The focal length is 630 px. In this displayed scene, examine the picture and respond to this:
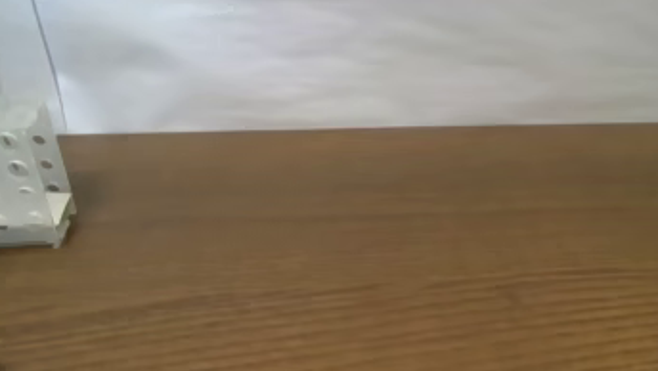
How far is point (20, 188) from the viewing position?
44.3 centimetres

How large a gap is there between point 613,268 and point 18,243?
0.416m

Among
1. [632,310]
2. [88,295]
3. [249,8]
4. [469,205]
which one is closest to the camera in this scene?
[632,310]

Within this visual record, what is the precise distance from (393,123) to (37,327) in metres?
0.374

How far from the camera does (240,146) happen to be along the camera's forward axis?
608 mm

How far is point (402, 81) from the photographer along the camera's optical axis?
62.2 centimetres

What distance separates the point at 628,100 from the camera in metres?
0.640

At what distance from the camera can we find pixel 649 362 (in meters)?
0.337

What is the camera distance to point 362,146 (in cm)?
60.5

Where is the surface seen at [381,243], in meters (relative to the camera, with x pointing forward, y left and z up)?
(0.458, -0.040, -0.043)

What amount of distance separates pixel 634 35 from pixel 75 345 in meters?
0.561

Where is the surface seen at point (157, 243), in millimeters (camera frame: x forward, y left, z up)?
(468, 119, -42)

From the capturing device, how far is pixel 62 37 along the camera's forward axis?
23.39 inches

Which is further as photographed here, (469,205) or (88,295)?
(469,205)

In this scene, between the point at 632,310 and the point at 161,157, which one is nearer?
the point at 632,310

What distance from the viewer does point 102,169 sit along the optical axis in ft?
1.879

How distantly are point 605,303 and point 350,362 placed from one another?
0.572 feet

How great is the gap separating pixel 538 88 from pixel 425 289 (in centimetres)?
31.9

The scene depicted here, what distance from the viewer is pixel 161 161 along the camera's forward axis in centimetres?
58.2

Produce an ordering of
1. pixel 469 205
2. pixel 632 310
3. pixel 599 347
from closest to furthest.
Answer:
pixel 599 347 → pixel 632 310 → pixel 469 205

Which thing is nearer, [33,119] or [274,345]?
[274,345]

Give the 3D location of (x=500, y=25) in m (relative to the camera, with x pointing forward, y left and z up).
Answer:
(0.598, -0.166, 0.154)

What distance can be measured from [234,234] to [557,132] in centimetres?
35.3
